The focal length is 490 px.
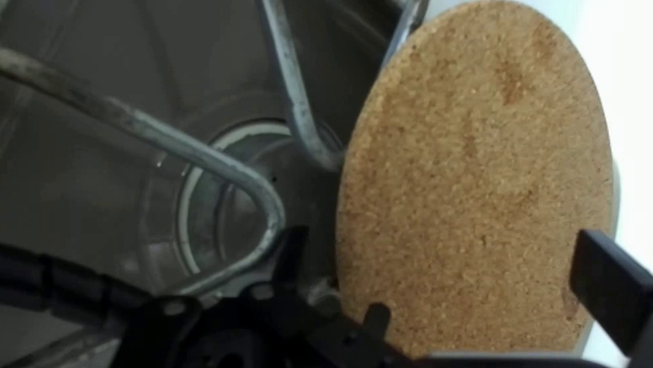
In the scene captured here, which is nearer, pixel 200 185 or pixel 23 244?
pixel 23 244

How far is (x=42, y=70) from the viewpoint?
0.12 meters

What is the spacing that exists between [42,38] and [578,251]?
17.7 cm

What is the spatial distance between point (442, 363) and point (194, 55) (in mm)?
136

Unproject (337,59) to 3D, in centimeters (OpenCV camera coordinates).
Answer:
(0.5, -5.4, 21.3)

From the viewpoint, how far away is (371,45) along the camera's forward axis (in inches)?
8.75

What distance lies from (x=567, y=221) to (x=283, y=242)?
5.88 inches

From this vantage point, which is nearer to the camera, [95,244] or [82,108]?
[82,108]

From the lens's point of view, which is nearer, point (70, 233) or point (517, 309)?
point (70, 233)

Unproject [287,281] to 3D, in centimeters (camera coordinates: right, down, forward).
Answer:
(-1.0, 2.5, 12.4)

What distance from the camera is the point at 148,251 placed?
0.17 meters

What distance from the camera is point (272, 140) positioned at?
0.20 meters

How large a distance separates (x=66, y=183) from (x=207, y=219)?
47mm

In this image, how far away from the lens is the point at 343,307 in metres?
0.16

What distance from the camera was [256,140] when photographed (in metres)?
0.19

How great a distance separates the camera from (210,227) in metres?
0.18

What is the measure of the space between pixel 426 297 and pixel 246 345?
0.09 m

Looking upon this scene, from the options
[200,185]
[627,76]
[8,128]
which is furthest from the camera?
[627,76]

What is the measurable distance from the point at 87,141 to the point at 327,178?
0.09m

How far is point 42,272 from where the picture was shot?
154 mm

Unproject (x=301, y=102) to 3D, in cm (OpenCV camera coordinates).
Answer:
(-0.8, -2.6, 15.7)

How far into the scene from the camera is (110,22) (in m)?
0.16

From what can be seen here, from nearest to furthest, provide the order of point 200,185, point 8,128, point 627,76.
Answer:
point 8,128 → point 200,185 → point 627,76
